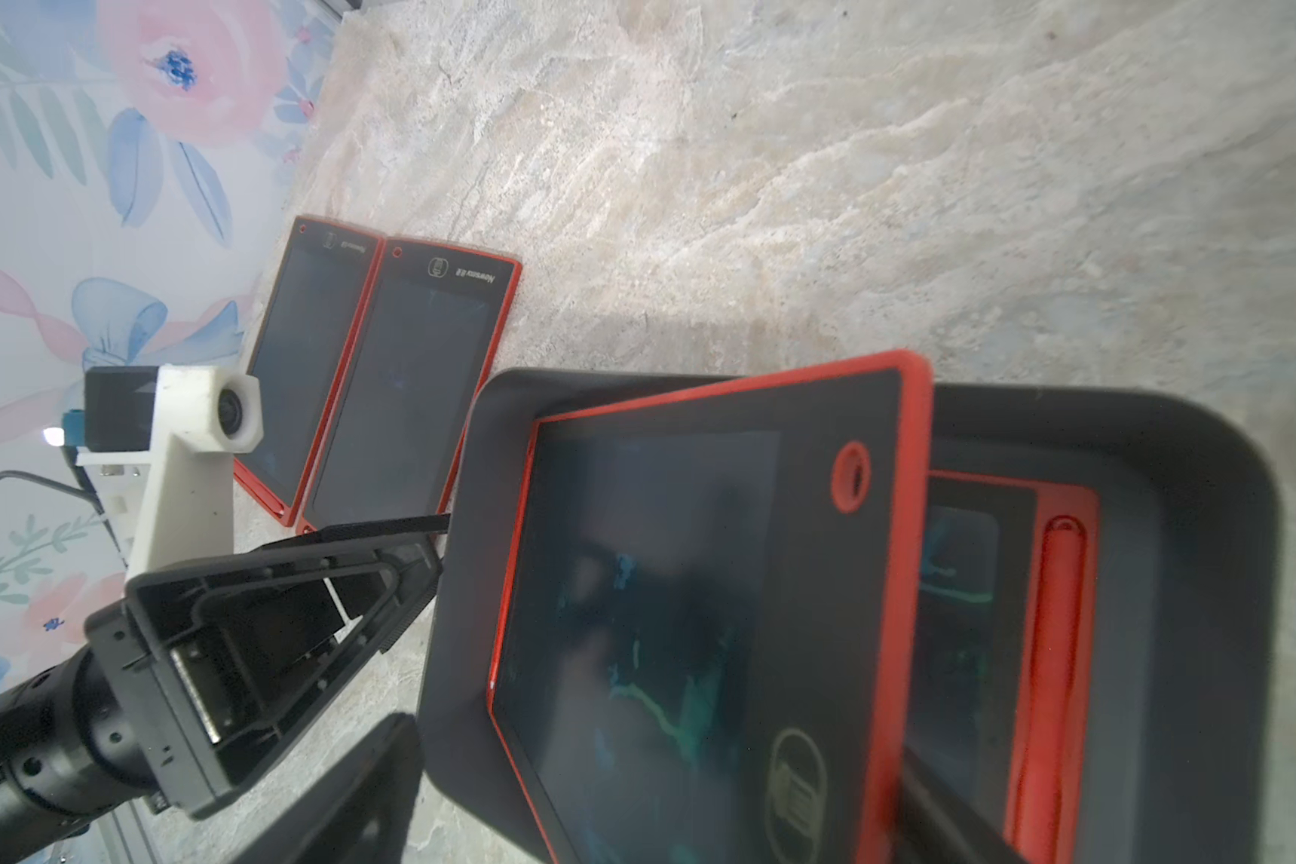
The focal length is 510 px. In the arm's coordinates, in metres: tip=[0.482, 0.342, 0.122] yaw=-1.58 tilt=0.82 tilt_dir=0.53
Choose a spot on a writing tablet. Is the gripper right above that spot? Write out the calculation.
Writing tablet: pixel (438, 306)
Going straight down, the gripper lands at: (794, 651)
Offset right in the image ≈ -0.228 m
Offset up in the image ≈ 0.195 m
Image right, in the arm's axes = (cos(yaw), sin(yaw)) = (cos(-1.58), sin(-1.58)) = (-0.009, -1.000)
Image up, in the arm's axes = (-sin(yaw), cos(yaw)) = (1.000, -0.009)
Move = offset right × image right + offset up × image up = -0.228 × (-0.009, -1.000) + 0.195 × (1.000, -0.009) = (0.197, 0.226) m
Target = tip + move = (0.482, 0.342) + (0.197, 0.226) = (0.679, 0.568) m
Length of the move = √(0.197² + 0.226²) = 0.300 m
Lined up (within 0.02 m)? 0.300 ≥ 0.02, so no
